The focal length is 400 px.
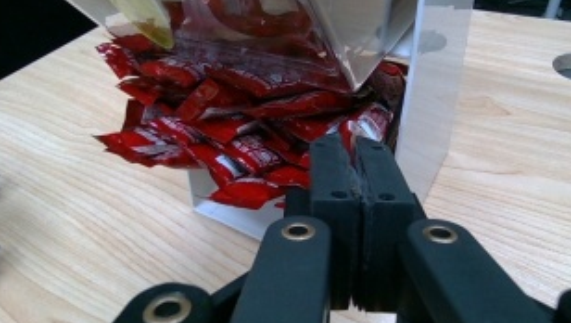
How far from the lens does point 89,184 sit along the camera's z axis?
0.320 meters

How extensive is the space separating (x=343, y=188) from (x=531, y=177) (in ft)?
0.744

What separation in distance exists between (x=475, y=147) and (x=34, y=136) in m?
0.377

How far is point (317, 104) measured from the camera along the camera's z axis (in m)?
0.153

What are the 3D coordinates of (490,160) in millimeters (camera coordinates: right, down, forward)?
(143, -1, 271)

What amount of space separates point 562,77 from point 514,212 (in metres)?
0.165

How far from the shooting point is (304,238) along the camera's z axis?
7.2 cm

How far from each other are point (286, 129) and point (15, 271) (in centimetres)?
21.9

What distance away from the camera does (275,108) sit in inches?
6.10

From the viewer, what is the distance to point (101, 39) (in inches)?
20.14

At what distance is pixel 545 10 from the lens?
1.513 m

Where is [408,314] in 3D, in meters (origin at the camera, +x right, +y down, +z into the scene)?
(0.024, 0.029, 0.076)

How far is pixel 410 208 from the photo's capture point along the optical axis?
0.079 metres

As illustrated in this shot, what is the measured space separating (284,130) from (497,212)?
15.7 centimetres

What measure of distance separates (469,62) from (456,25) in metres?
0.191

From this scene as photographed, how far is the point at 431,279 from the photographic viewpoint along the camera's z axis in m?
0.062

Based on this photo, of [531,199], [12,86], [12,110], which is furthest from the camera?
[12,86]

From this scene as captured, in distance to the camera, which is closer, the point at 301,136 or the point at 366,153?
the point at 366,153

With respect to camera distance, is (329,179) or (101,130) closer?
(329,179)

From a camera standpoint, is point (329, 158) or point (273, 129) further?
point (273, 129)

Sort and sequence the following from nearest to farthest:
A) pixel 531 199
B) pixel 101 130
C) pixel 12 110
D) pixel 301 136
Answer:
1. pixel 301 136
2. pixel 531 199
3. pixel 101 130
4. pixel 12 110

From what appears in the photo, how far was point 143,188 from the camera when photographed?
307mm

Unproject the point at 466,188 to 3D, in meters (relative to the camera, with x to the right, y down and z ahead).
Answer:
(0.119, 0.018, 0.257)
